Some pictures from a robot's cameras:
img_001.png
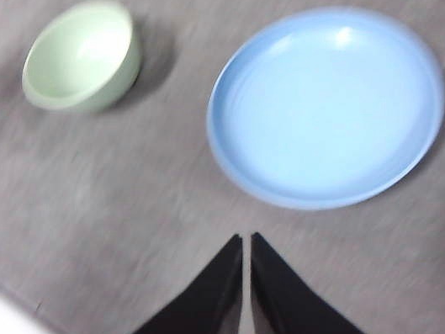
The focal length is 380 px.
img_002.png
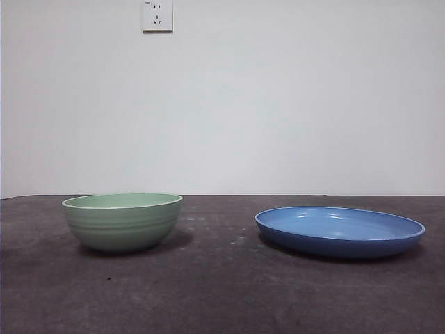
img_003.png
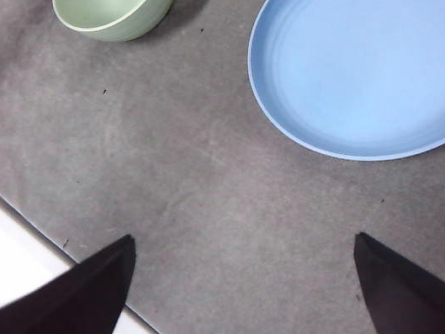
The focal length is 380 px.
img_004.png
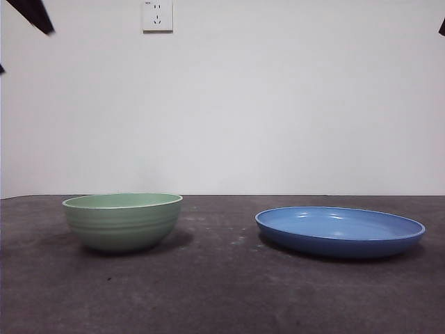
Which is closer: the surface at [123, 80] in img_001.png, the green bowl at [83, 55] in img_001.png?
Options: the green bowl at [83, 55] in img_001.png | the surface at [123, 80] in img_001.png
the surface at [123, 80] in img_001.png
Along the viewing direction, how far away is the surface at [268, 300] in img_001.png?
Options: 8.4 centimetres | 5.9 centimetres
8.4 centimetres
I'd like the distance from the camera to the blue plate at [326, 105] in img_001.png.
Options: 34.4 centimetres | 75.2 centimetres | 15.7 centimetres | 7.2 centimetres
34.4 centimetres
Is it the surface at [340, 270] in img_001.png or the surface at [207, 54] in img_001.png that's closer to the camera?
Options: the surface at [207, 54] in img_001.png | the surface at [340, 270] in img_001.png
the surface at [340, 270] in img_001.png
